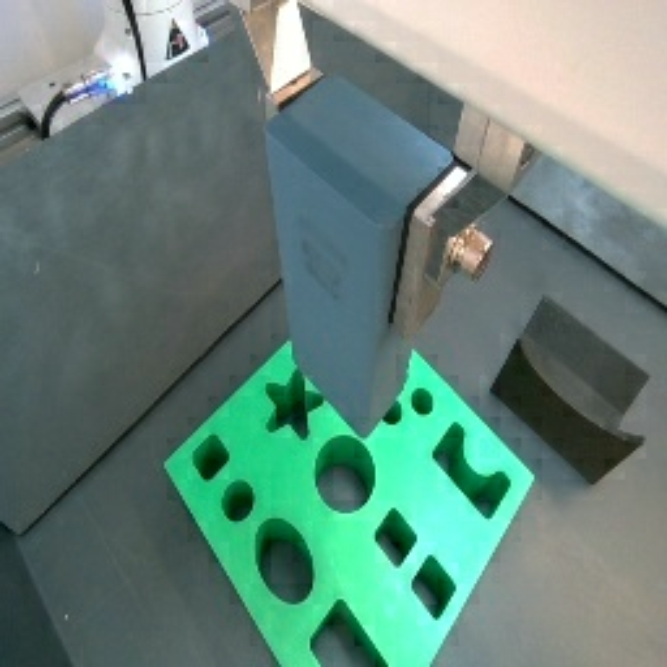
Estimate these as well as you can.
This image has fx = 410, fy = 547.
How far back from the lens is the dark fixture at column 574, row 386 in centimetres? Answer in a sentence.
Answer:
The camera sees the dark fixture at column 574, row 386 at a depth of 38.3 cm.
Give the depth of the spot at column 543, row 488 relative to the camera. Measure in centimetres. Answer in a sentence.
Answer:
By my estimate, the spot at column 543, row 488 is 40.0 cm from the camera.
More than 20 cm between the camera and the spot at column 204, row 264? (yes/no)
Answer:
yes
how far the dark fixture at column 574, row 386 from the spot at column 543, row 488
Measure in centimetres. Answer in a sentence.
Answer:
The dark fixture at column 574, row 386 and the spot at column 543, row 488 sit about 8.1 cm from each other.
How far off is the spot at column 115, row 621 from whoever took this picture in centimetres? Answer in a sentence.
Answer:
By my estimate, the spot at column 115, row 621 is 33.8 cm from the camera.
